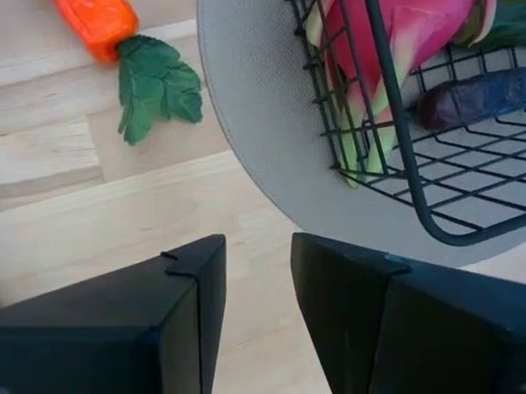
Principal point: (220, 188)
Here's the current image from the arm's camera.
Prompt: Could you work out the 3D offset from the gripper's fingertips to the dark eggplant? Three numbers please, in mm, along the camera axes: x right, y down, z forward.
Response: [195, -87, 155]

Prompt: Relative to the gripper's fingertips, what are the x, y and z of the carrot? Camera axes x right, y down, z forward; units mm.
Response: [-88, -124, 105]

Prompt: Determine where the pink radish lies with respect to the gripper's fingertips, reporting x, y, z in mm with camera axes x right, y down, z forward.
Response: [88, -95, 91]

